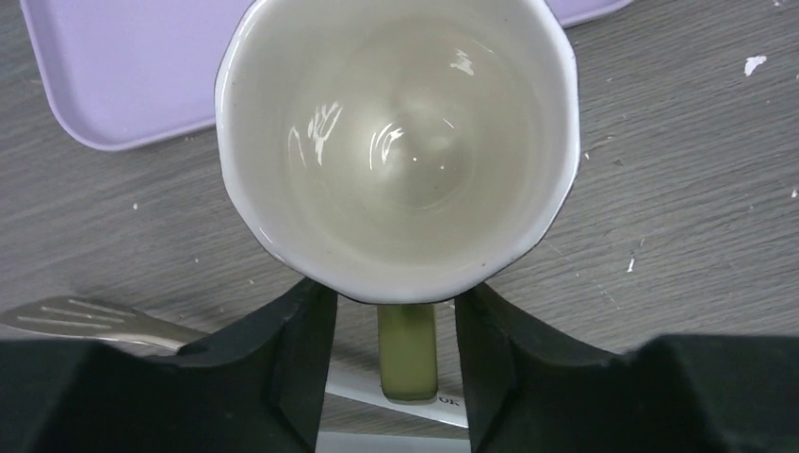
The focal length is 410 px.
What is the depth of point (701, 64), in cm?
18.7
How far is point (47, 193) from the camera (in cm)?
22.6
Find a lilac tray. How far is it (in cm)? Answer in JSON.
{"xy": [113, 75], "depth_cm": 21.5}
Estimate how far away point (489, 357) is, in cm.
9.0
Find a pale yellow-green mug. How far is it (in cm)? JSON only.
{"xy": [396, 142], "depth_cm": 14.0}
